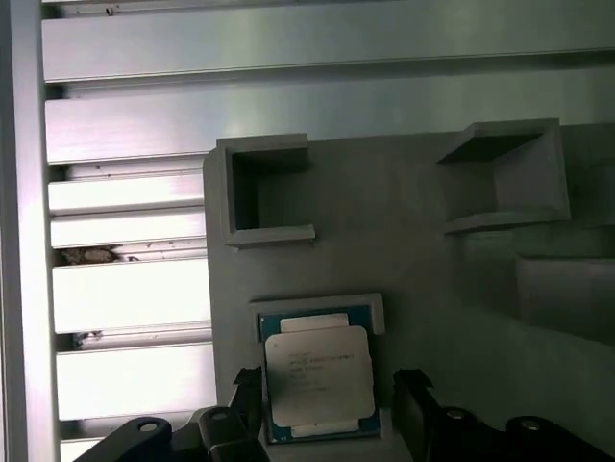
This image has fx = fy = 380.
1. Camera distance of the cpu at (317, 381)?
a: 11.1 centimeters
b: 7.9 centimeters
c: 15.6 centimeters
c
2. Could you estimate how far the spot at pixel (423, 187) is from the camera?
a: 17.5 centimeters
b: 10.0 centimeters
a
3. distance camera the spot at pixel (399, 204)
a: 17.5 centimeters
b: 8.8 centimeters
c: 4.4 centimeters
a
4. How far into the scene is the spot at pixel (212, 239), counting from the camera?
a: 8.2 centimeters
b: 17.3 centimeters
b
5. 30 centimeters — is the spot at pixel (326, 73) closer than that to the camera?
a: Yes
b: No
a
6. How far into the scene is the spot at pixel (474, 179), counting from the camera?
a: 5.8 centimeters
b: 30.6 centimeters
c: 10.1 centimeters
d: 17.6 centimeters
d
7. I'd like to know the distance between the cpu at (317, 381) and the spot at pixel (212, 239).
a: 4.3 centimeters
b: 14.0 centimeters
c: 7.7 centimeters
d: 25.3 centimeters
c
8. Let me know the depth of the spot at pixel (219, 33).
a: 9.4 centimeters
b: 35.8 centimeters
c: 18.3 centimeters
c
